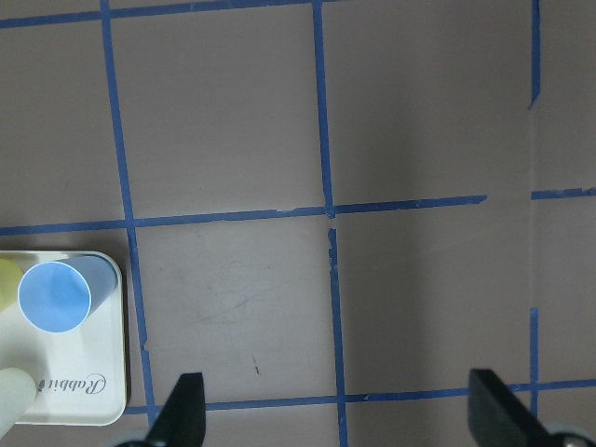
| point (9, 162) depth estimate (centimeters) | 51.4 |
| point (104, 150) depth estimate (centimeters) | 51.0 |
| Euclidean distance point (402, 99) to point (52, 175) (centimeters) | 42.3 |
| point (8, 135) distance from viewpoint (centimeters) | 51.0 |
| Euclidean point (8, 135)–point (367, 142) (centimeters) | 42.4 |
